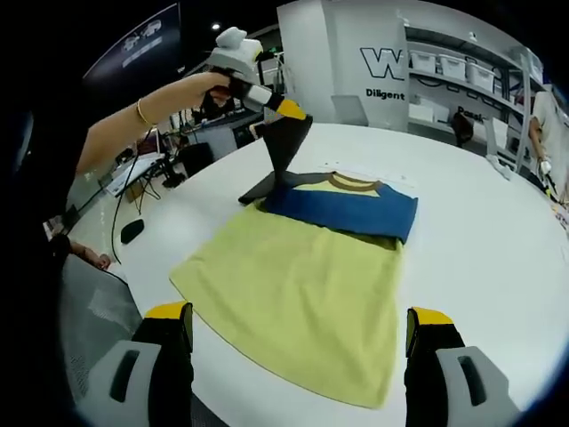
(1) Camera-to-point [350, 360] range?
Solution: Around 158 mm.
(2) Report the depth value at point [339, 108].
Solution: That's 1675 mm.
(3) I wonder if point [259, 331] is further away from the camera than point [304, 374]. Write 1 for yes and 0 for no.
Solution: 1
